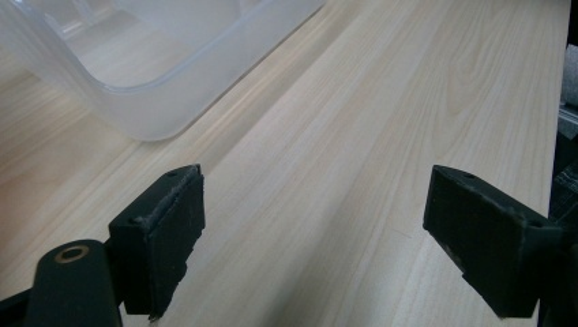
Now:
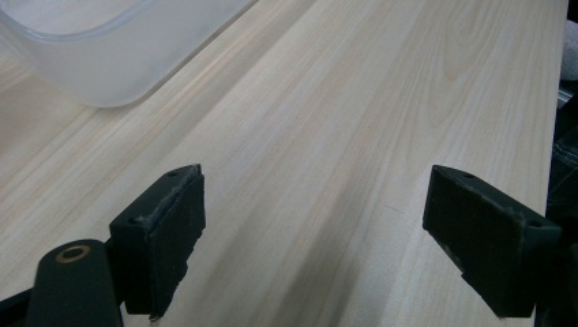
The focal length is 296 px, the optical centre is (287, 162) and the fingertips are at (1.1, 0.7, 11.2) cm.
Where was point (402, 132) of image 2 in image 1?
[408, 163]
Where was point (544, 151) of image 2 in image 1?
[544, 181]
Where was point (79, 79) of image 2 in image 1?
[133, 120]
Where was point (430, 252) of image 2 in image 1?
[434, 273]
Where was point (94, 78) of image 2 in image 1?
[145, 118]
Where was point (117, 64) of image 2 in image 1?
[164, 107]
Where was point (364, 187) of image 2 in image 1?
[373, 213]
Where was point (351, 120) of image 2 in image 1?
[362, 152]
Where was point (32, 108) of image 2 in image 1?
[89, 141]
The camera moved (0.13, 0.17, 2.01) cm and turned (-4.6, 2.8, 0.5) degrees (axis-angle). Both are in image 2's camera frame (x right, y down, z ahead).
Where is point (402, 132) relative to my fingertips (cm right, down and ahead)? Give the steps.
Same point in image 1: (408, 163)
Lens distortion: small
With the camera's turn undone = (408, 163) rotated by (4.6, -2.8, -0.5) degrees = (392, 138)
Disparity in x = 392 − 402 = -10 px
Pixels from centre = 392 − 287 = 105 px
Depth = (focal length × move right − pixels from centre × move ahead) / disparity = (296 × 0.13 − 105 × 2.01) / (-10) = (38.48 − 211.05) / (-10) = -172.57 / (-10) = 17.3 cm
Right of the camera = (x − centre x) × depth / focal length = (402 − 287) × 17.3 / 296 = 6.7 cm
Down from the camera = (y − centre y) × depth / focal length = (132 − 162) × 17.3 / 296 = -1.8 cm
From the fingertips = (right, down, depth) − fingertips = (6.7, -1.8, 17.3) − (1.1, 0.7, 11.2) = (5.6, -2.5, 6.1) cm
Between the fingers? no
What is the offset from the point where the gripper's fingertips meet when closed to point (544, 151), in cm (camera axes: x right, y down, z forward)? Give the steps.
Same point in image 1: (544, 181)
Lens distortion: small
With the camera's turn undone = (544, 181) rotated by (4.6, -2.8, -0.5) degrees = (519, 155)
Disparity in x = 519 − 544 = -25 px
Pixels from centre = 519 − 287 = 232 px
Depth = (focal length × move right − pixels from centre × move ahead) / disparity = (296 × 0.13 − 232 × 2.01) / (-25) = (38.48 − 466.32) / (-25) = -427.84 / (-25) = 17.1 cm
Right of the camera ≈ 15.0 cm
Down from the camera ≈ -0.6 cm
From the fingertips = (right, down, depth) − fingertips = (15.0, -0.6, 17.1) − (1.1, 0.7, 11.2) = (13.9, -1.3, 5.9) cm
Between the fingers? no
